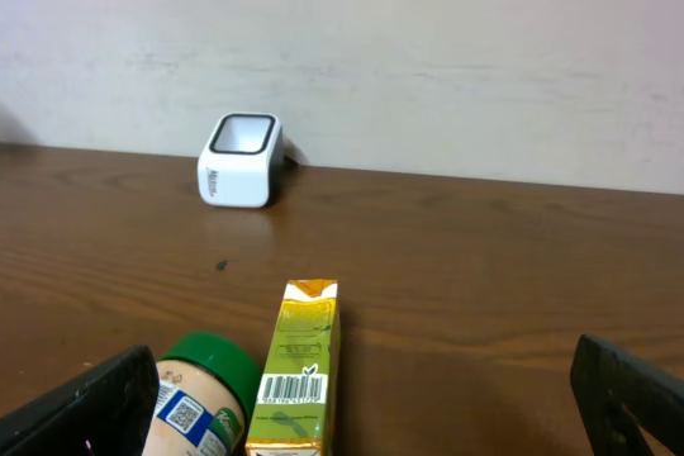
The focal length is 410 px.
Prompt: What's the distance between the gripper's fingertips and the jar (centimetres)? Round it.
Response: Approx. 16 cm.

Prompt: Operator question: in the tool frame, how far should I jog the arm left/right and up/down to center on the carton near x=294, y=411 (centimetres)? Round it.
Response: Left by 3 cm, down by 10 cm.

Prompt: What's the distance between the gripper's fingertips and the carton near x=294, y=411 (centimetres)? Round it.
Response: Approx. 13 cm.

